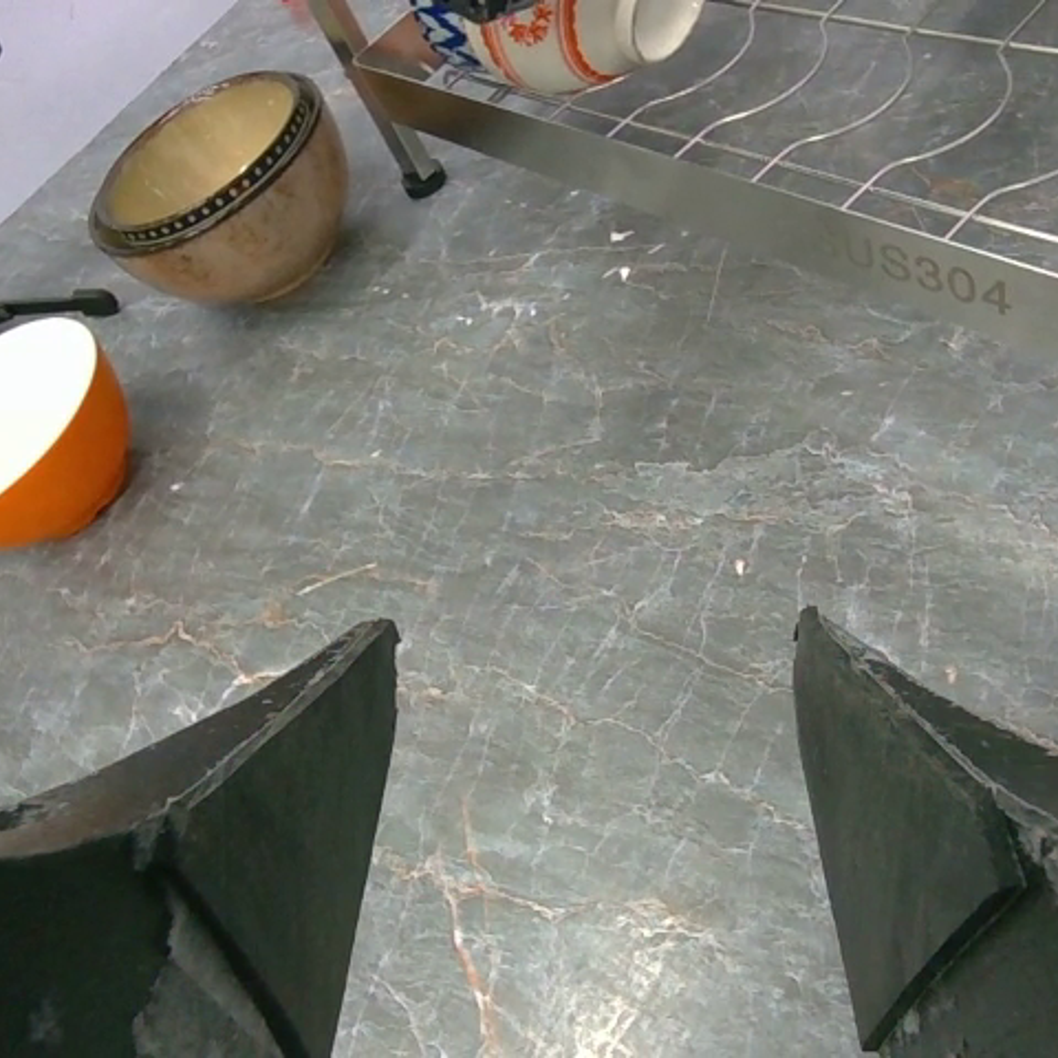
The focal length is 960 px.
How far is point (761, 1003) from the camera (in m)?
0.233
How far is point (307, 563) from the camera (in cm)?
37.1
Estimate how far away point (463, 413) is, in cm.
38.8
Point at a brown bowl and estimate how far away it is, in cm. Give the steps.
Pixel: (214, 214)
Endpoints: (147, 283), (325, 105)
Apparent size = √((325 - 147)² + (283 - 105)²) = 252 px
Actual size ≈ 11.5 cm
Depth = focal length × actual size / apparent size = 960 × 11.5 / 252 = 43.8 cm
